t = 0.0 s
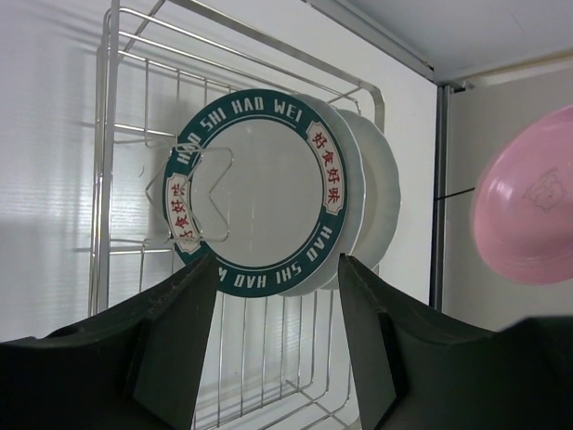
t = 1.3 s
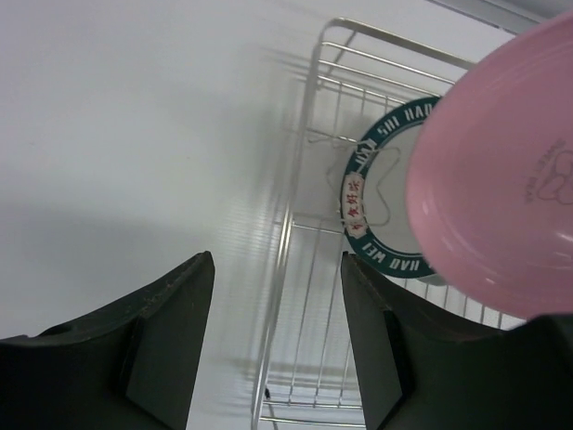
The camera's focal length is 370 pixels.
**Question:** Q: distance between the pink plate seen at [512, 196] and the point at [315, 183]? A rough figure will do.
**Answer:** approximately 9 in

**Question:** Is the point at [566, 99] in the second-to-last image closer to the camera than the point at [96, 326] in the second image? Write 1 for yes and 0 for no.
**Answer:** 0

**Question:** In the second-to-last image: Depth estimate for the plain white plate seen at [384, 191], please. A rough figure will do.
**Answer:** approximately 13 in

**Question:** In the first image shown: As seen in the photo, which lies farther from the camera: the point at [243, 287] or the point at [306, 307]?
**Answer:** the point at [306, 307]

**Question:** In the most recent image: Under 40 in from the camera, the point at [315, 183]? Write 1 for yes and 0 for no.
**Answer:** 1

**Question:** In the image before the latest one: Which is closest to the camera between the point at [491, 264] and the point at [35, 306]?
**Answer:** the point at [35, 306]

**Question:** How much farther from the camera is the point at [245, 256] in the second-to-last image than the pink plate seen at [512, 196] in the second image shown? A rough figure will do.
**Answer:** 4 in

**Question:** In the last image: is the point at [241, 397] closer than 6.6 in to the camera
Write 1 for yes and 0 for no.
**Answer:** 0

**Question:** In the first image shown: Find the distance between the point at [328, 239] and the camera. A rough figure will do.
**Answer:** approximately 11 in

